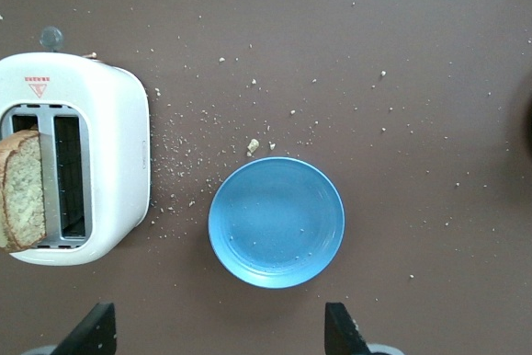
Suppose a hand presses on the camera-view right side of the toaster at (113, 163) and shoves it sideways; will the toaster at (113, 163) go away from the gripper or toward the gripper?
=> Away from the gripper.
Which image half, right or left, should the arm drop a lid in so it is on the other side from the toaster at (113, 163)?
=> Right.
